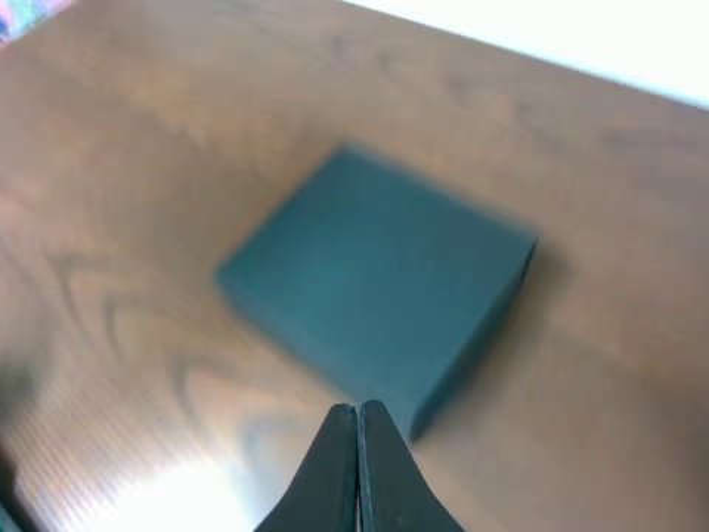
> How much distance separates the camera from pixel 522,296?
44.2 cm.
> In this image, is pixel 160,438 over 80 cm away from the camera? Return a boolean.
False
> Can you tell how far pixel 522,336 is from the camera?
42.2 cm.
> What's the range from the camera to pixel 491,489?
36.1 cm.
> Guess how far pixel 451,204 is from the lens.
40.1 cm.
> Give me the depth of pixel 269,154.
57.8 cm.
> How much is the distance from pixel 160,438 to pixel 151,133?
40.1 cm.
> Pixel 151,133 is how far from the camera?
62.7 cm.
